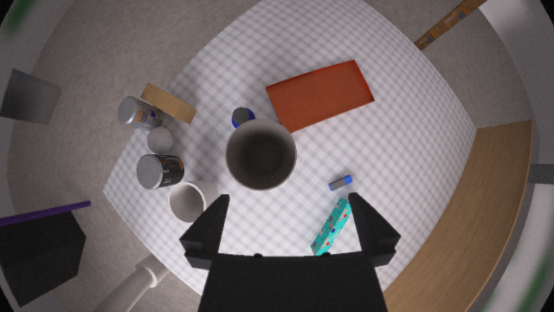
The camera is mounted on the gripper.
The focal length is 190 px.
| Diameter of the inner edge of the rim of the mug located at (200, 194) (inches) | 3.0 |
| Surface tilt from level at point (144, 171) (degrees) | 0 |
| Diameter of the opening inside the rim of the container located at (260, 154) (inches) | 3.8 |
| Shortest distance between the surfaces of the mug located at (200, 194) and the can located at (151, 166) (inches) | 1.2 |
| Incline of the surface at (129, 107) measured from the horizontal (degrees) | 0 |
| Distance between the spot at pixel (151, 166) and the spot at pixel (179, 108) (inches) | 5.3 |
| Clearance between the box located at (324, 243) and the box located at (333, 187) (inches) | 1.0 |
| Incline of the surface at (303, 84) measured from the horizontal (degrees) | 0 |
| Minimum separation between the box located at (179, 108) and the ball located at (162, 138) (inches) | 1.4 |
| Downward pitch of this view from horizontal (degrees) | 88 |
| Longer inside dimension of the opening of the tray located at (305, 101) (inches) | 9.9 |
